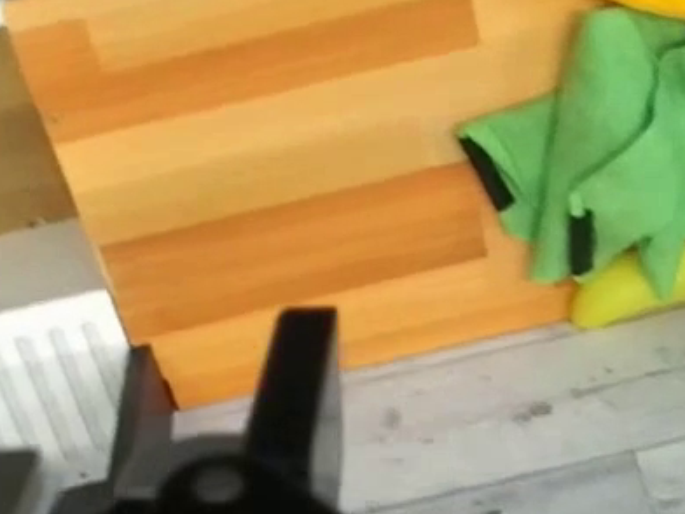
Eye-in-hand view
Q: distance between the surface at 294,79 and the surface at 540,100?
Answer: about 122 mm
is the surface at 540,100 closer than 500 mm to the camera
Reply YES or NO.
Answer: NO
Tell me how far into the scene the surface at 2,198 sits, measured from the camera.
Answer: about 791 mm
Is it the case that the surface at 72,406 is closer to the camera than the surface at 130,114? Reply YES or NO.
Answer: NO
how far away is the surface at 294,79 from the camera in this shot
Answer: about 629 mm
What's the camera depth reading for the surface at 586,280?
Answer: about 673 mm
